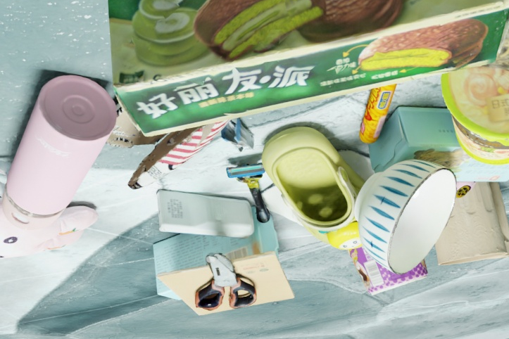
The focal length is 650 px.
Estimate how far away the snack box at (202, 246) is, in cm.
86.5
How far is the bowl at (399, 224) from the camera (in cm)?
65.3
